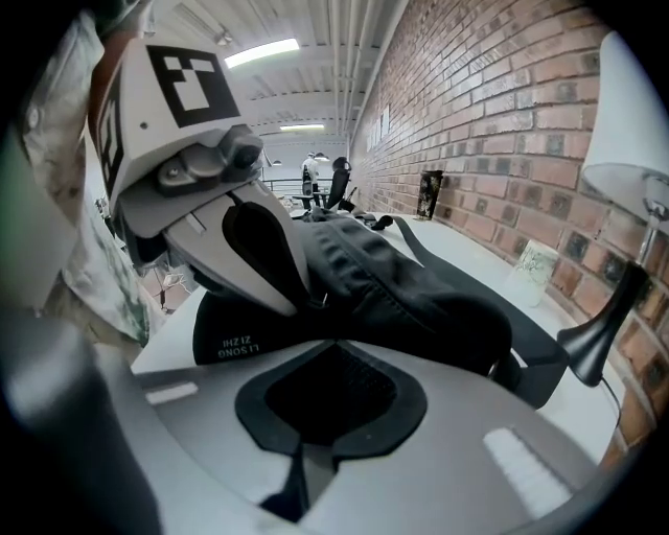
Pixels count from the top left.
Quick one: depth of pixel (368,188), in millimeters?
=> Somewhere near 2151 mm.
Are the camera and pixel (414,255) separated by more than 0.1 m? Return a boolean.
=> true
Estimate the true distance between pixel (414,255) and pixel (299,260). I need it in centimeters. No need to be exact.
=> Approximately 23 cm.
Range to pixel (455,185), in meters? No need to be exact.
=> It's 0.46 m away.
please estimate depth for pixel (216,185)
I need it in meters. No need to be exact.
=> Its depth is about 0.07 m.
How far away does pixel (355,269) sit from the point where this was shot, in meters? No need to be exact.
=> Maybe 0.12 m.
